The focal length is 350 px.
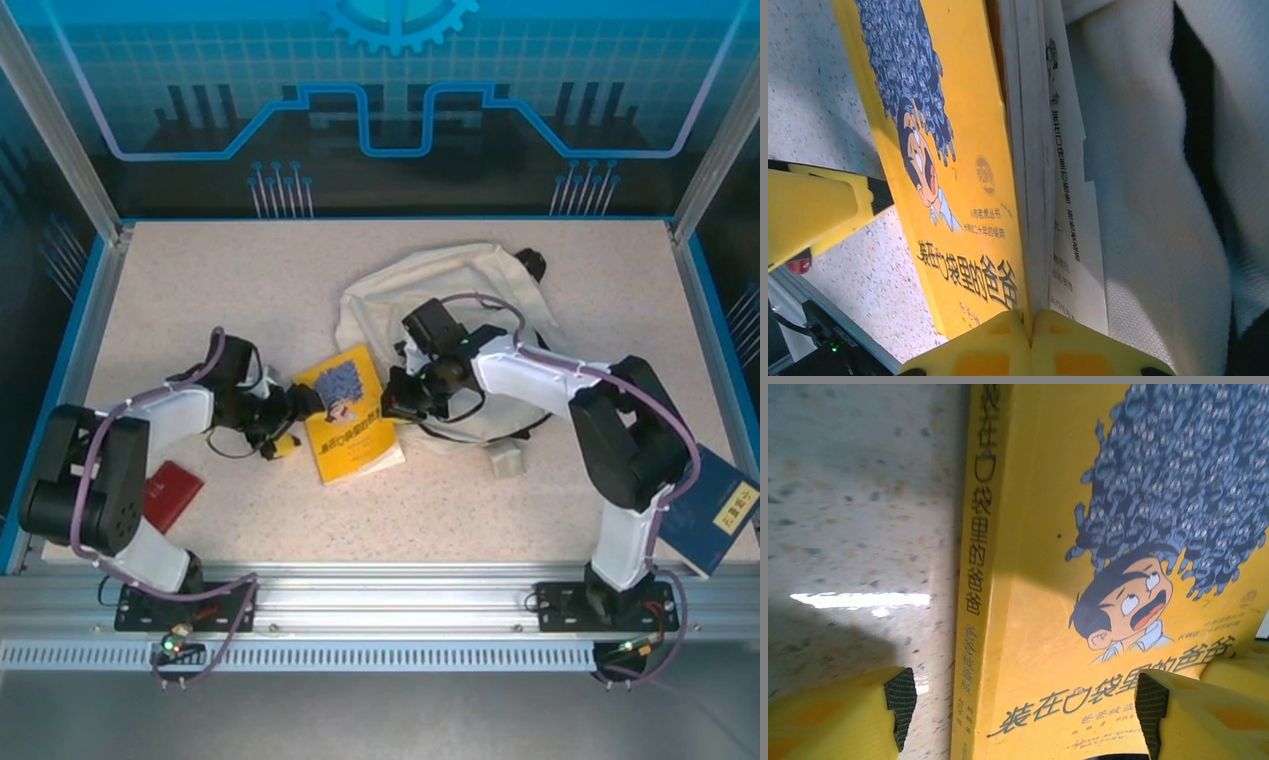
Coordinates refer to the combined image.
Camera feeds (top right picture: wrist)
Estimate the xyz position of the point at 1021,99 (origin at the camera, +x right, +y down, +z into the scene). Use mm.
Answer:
(1, -20, 80)

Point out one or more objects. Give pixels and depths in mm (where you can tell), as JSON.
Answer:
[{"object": "yellow cover", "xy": [937, 117], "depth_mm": 112}, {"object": "backpack fabric", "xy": [1167, 162]}]

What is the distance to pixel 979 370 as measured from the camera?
70 millimetres

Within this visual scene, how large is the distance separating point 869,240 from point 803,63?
0.134 m

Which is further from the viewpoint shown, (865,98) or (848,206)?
(865,98)

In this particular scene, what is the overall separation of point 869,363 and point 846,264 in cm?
12.4

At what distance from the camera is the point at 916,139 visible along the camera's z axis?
0.440 ft

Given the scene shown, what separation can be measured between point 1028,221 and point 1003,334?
1.08 inches

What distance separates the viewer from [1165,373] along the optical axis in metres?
0.059

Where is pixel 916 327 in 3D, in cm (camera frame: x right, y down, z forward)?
(-8.2, 11.1, 27.3)

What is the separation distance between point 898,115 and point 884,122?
0.97 inches

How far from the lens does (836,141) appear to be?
0.252m

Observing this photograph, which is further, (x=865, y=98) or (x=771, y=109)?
(x=771, y=109)

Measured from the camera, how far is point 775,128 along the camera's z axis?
31.8 cm

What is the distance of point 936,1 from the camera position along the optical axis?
0.300ft

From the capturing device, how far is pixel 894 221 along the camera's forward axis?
23.6 centimetres

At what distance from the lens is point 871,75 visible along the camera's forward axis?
160 millimetres

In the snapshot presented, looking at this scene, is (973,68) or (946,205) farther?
(946,205)
